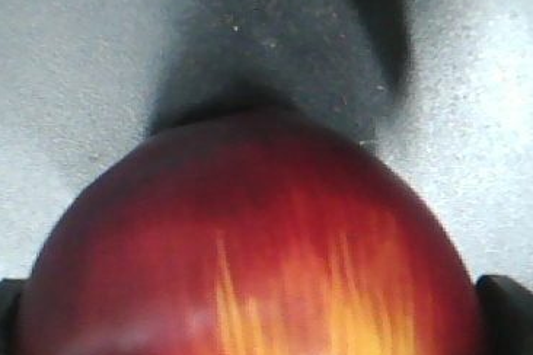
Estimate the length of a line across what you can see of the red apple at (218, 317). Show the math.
Actual span ≈ 6.3 cm
Endpoints: (19, 317), (481, 317)
Apparent span = 481 - 19 = 462 px
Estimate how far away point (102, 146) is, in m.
0.145
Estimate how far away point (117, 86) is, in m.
0.138
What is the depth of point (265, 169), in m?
0.096
